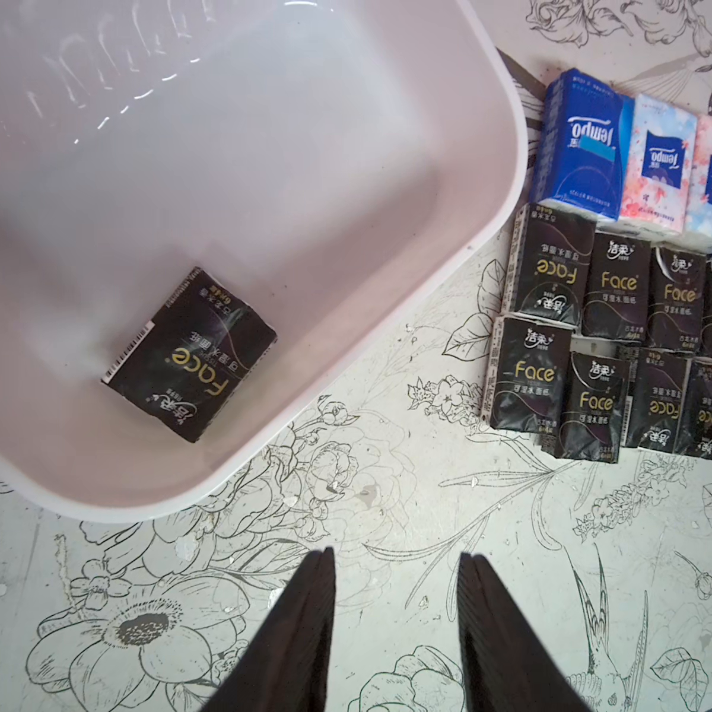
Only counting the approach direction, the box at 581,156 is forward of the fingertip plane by 0.191 m.
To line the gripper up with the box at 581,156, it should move 0.106 m to the right and 0.077 m up.
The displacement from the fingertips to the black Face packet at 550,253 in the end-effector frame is 0.089 m to the right, 0.029 m up and 0.171 m forward.
